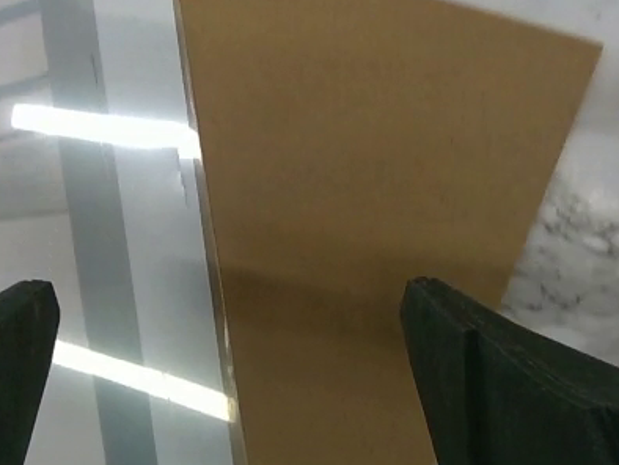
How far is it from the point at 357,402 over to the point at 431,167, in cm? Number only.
7.5
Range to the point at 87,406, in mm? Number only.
206
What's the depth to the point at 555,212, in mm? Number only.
182
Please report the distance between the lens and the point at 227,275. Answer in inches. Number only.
7.7
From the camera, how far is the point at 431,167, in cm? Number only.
18.4
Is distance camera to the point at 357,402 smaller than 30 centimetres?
Yes
